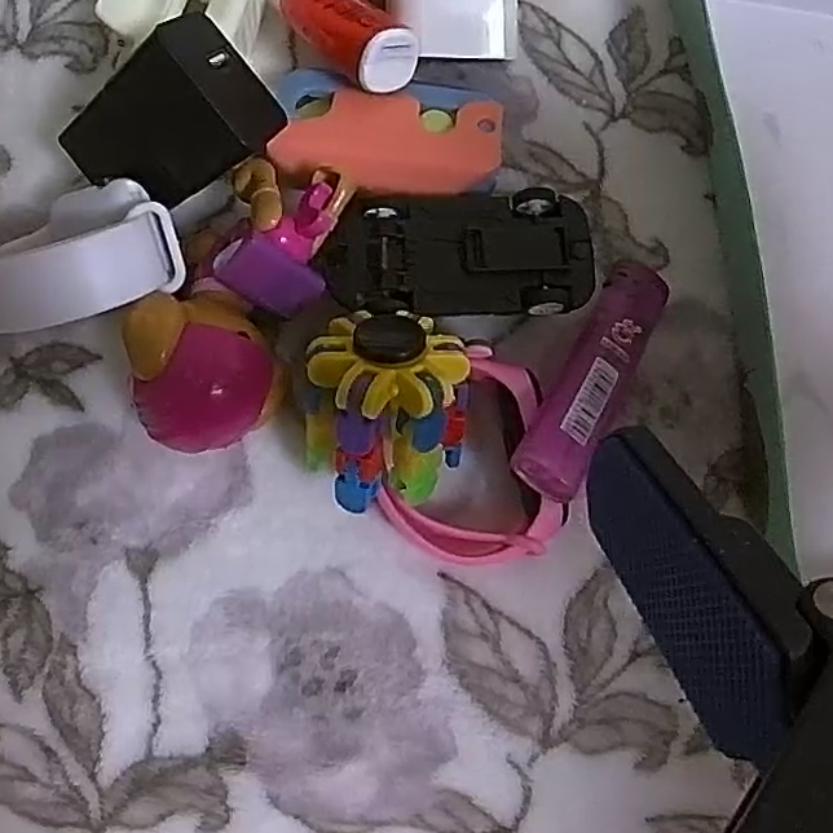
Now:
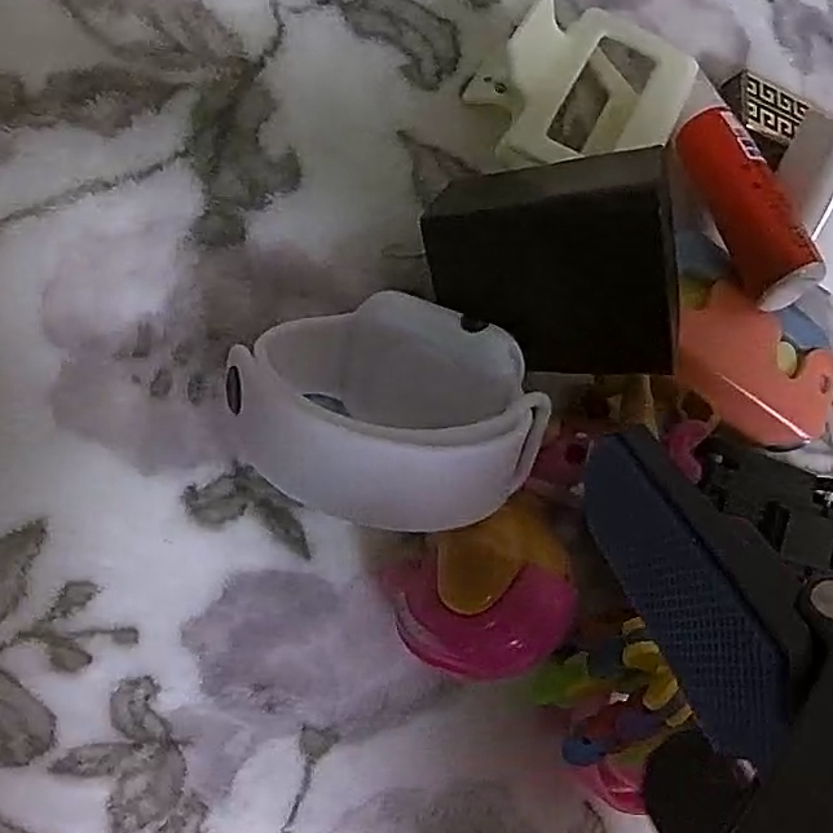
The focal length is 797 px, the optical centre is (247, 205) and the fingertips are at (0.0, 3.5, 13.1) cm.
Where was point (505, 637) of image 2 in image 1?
[207, 391]
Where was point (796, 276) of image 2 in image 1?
[375, 52]
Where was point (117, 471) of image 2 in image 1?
out of view
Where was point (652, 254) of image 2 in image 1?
[175, 76]
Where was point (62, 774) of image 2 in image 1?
out of view
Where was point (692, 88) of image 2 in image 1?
out of view
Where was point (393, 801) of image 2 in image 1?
[234, 605]
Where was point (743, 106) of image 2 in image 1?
out of view
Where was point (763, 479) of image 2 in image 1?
[448, 216]
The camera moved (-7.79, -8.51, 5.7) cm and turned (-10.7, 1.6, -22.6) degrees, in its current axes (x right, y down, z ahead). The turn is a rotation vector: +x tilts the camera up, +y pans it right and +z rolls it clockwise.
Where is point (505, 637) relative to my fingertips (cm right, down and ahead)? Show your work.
In image 1: (207, 391)
Lens distortion: too large to triangulate
Depth ~ 13.5 cm
Right of the camera ~ 5.1 cm
Down from the camera ~ 8.5 cm
From the fingertips = (right, down, depth) - fingertips = (5.1, 8.5, 13.5) - (0.0, 3.5, 13.1) = (5.1, 5.0, 0.4) cm
Would the fingertips close on that exact spot? no
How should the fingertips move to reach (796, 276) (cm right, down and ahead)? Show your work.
In image 1: (375, 52)
Lens distortion: too large to triangulate
Depth ~ 15.6 cm
Right of the camera ~ 13.0 cm
Down from the camera ~ 1.7 cm
From the fingertips = (right, down, depth) - fingertips = (13.0, 1.7, 15.6) - (0.0, 3.5, 13.1) = (13.0, -1.8, 2.5) cm
Would the fingertips close on that exact spot? no
